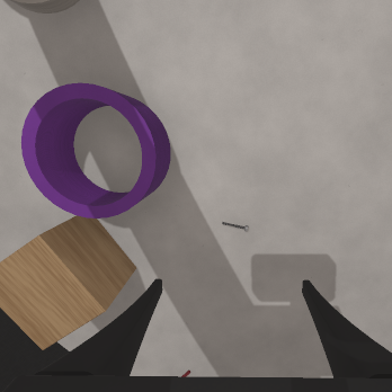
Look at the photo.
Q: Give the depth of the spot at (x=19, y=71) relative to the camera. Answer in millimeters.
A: 248 millimeters.
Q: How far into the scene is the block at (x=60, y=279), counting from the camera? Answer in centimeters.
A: 20.7 centimeters.
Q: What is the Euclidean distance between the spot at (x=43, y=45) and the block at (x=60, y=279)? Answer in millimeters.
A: 187 millimeters.
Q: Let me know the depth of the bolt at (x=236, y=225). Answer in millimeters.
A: 248 millimeters.
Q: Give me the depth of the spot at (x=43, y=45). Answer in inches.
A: 9.5 inches.
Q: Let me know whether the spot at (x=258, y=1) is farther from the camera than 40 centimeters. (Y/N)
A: N.
